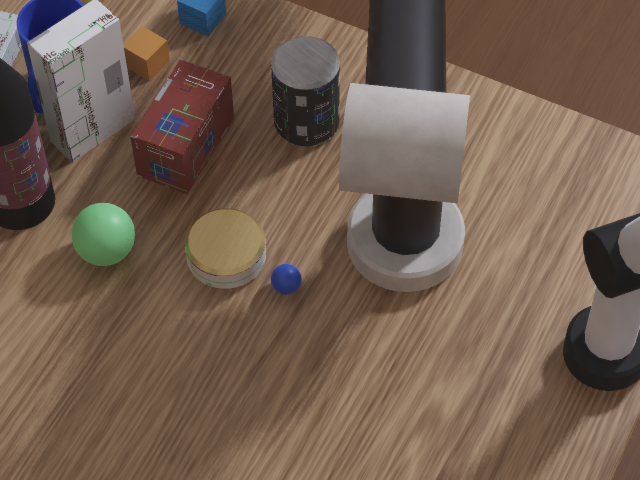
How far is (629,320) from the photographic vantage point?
157.1 centimetres

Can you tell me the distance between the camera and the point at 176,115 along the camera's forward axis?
5.772ft

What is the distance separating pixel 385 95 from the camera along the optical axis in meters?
1.382

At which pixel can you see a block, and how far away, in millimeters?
[146, 53], 1855 millimeters

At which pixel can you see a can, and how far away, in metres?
(306, 91), 1.740 metres

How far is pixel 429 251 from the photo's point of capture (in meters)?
1.707

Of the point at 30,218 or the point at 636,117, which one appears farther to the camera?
the point at 636,117

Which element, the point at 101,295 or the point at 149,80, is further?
the point at 149,80

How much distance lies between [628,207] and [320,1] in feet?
3.629

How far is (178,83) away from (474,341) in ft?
1.410

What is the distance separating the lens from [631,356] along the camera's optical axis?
163.6cm

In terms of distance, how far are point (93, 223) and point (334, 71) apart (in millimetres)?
304

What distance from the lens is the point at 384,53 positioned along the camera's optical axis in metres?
1.460

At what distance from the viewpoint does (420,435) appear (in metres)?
1.628

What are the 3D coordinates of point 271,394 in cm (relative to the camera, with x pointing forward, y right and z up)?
(165.4, -4.9, -15.7)

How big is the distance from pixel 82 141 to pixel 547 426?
598mm

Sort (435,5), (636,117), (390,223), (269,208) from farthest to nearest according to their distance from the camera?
(636,117) → (269,208) → (390,223) → (435,5)

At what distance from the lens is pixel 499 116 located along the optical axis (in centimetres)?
184.9

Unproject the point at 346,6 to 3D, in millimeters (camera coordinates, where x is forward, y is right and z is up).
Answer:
(2759, 45, 395)
